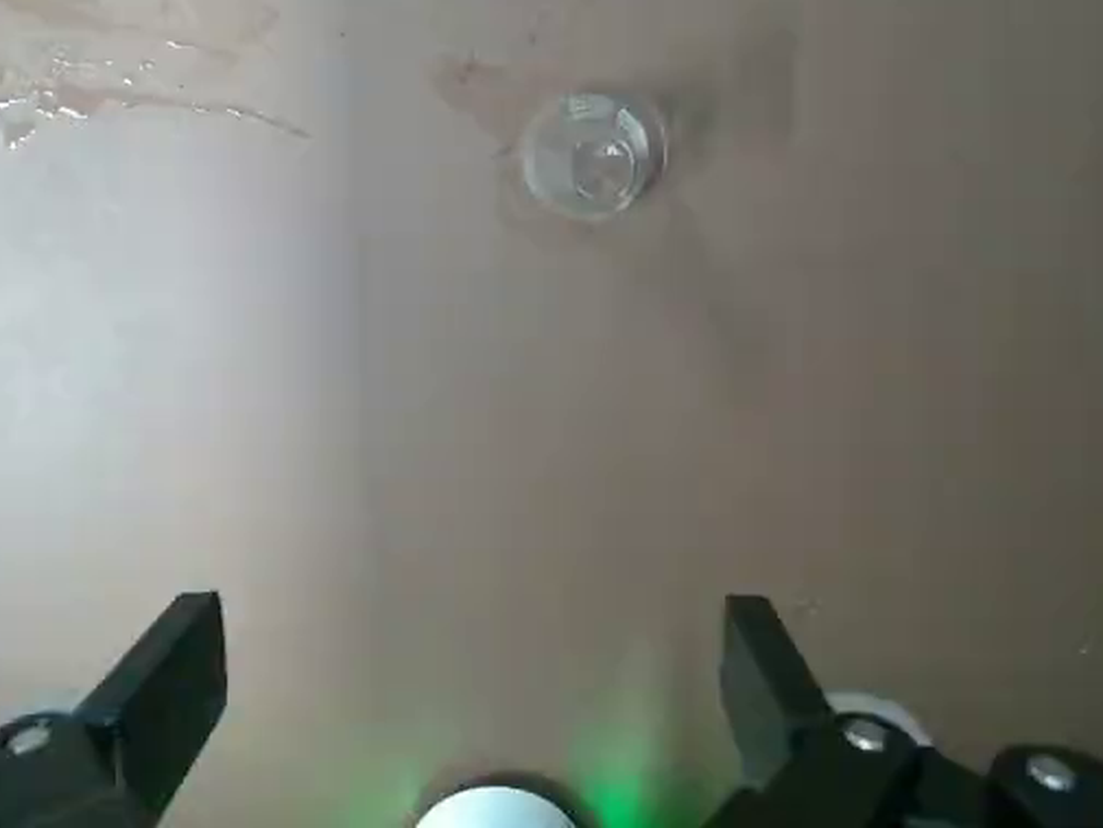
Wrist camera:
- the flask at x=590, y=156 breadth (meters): 0.100
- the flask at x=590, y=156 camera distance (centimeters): 57.2
